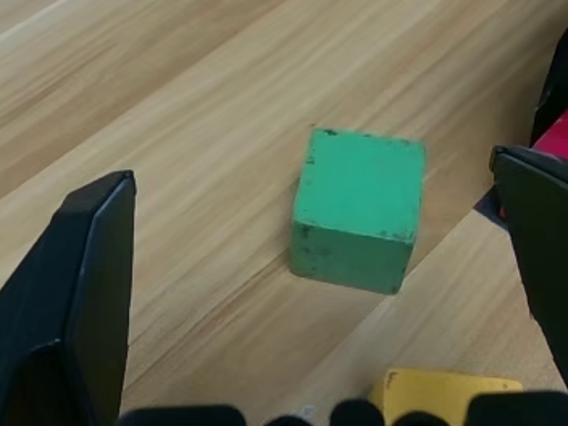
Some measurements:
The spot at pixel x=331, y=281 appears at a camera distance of 23.5 cm.
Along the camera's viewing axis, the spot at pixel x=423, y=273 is 24.1 cm out.
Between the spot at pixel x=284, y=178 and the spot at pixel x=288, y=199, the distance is 1.0 cm.
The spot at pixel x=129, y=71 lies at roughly 28.7 cm from the camera.
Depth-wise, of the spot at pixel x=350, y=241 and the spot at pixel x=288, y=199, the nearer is the spot at pixel x=350, y=241.
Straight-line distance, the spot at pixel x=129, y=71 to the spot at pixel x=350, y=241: 14.2 cm.
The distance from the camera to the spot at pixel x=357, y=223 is 20.5 cm.
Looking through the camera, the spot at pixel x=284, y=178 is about 26.0 cm away.
